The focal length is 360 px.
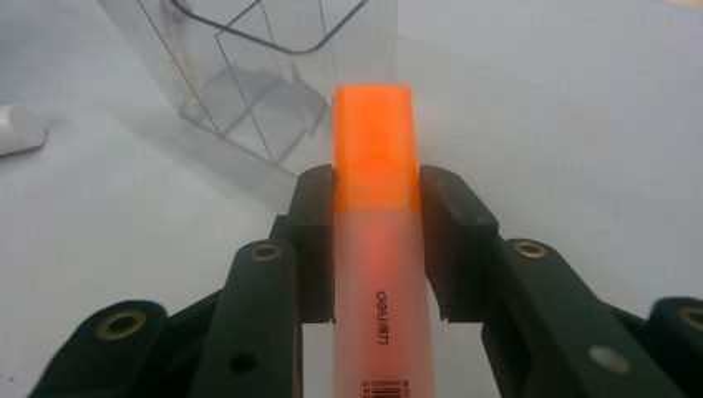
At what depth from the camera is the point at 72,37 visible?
28.0 centimetres

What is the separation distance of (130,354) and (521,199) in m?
0.171

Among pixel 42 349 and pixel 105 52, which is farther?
pixel 105 52

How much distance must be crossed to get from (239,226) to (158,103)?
0.374 ft

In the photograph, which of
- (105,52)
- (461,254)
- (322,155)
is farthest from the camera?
(105,52)

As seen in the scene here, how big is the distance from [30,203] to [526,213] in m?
0.262

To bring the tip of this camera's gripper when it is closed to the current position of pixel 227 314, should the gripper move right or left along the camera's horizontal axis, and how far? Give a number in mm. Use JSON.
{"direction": "left", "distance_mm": 28}

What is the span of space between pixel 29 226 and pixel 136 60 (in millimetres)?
134

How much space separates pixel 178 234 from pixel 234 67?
0.300ft

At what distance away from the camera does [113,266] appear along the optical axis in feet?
0.571

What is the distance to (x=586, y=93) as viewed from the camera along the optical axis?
209 millimetres

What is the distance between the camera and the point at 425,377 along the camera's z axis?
0.086 metres

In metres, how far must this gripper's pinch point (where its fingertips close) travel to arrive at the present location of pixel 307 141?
0.057

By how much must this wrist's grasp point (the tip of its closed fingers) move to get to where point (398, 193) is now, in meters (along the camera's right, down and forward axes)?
(0.004, -0.008, -0.012)

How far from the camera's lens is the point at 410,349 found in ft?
0.284

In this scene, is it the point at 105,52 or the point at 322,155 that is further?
the point at 105,52

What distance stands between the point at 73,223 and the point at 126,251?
39 mm

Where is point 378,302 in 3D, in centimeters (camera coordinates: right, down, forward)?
(0.7, 2.6, 9.0)

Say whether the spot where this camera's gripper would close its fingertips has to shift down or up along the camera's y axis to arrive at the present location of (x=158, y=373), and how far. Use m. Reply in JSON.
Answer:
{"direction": "down", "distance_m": 0.020}

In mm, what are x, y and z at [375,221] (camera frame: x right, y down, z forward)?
(7, 6, 97)

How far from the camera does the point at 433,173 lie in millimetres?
100

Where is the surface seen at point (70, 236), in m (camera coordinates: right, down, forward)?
(-0.145, 0.019, 0.185)

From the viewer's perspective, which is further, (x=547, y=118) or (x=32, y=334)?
(x=547, y=118)

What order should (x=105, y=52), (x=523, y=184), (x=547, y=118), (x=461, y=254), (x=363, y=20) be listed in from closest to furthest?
(x=461, y=254) < (x=363, y=20) < (x=523, y=184) < (x=547, y=118) < (x=105, y=52)

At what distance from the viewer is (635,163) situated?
182 millimetres

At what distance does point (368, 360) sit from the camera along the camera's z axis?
0.281 ft

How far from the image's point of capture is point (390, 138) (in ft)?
0.352
